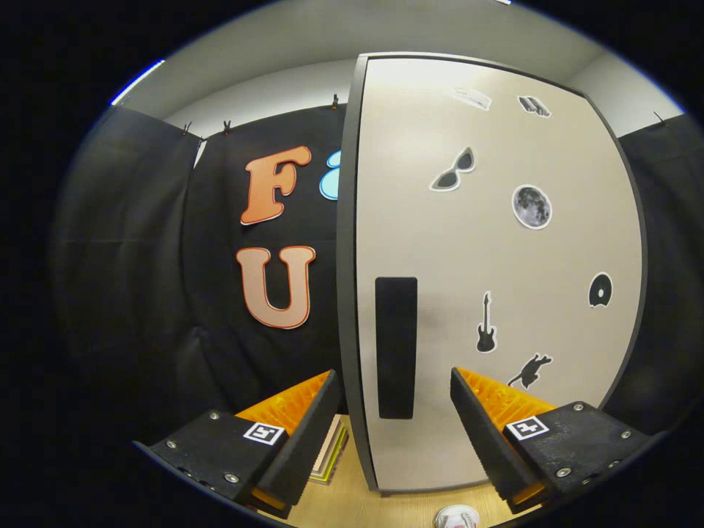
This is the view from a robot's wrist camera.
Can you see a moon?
yes
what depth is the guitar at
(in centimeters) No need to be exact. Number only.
17
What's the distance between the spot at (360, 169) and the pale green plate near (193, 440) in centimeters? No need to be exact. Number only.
not found
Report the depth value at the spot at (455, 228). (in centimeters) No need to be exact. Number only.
18
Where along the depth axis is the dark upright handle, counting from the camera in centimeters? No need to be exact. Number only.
17
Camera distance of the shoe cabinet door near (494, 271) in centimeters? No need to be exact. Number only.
17
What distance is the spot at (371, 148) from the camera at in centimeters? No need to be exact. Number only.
19
